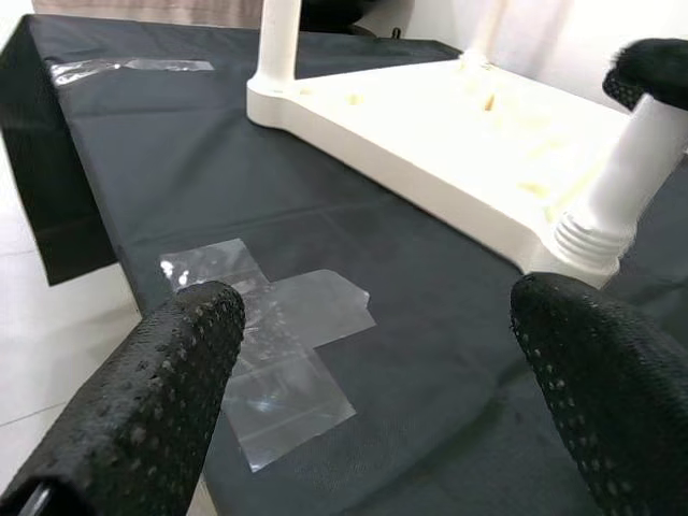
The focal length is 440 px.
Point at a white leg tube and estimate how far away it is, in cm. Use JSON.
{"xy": [273, 77], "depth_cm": 41.0}
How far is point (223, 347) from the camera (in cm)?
8.7
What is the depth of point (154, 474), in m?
0.06
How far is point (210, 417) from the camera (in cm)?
7.9
